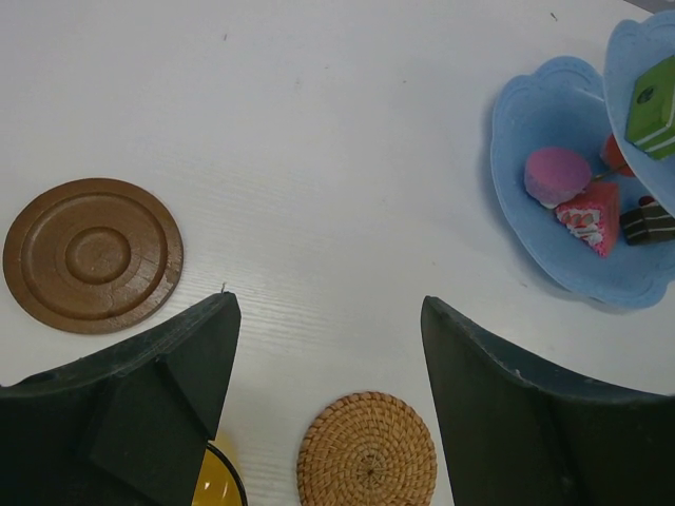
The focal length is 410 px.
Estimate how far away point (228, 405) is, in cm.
28.8
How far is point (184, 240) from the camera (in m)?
0.30
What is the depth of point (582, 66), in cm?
43.3
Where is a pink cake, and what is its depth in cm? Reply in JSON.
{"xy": [589, 215], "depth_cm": 36.7}
